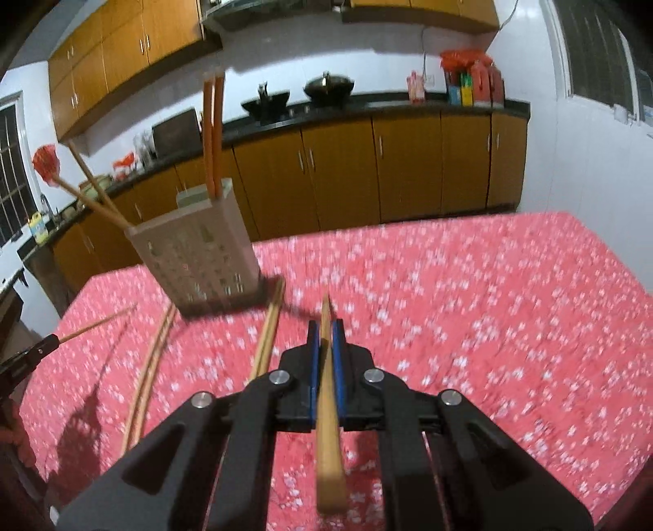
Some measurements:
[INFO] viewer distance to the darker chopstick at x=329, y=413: 6.9 centimeters
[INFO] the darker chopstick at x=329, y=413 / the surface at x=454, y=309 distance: 22.8 centimeters
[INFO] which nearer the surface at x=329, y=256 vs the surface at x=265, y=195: the surface at x=329, y=256
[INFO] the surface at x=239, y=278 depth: 28.0 centimeters
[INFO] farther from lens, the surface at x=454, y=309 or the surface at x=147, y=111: the surface at x=147, y=111
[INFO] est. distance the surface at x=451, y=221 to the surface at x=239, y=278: 35.1 centimeters
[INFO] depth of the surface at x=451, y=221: 39.4 centimeters
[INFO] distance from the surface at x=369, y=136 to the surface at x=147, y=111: 179.2 centimeters
